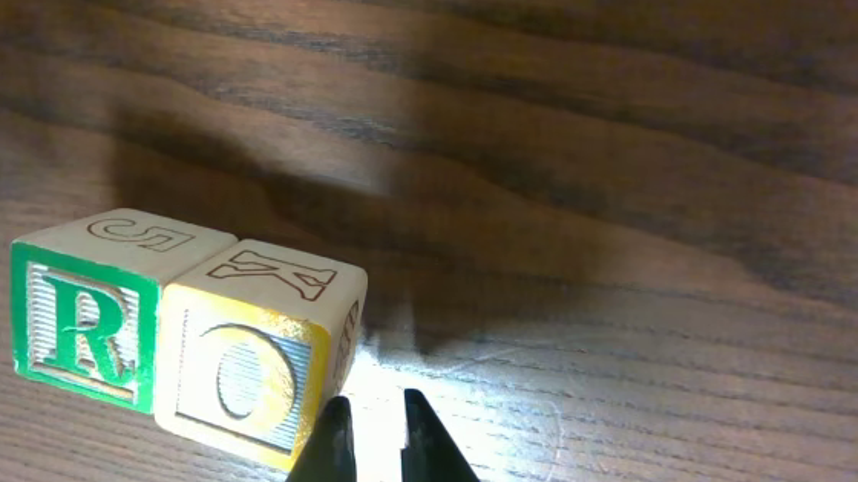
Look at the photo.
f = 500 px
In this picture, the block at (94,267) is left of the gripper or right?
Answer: Left
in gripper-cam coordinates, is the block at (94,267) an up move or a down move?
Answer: Up
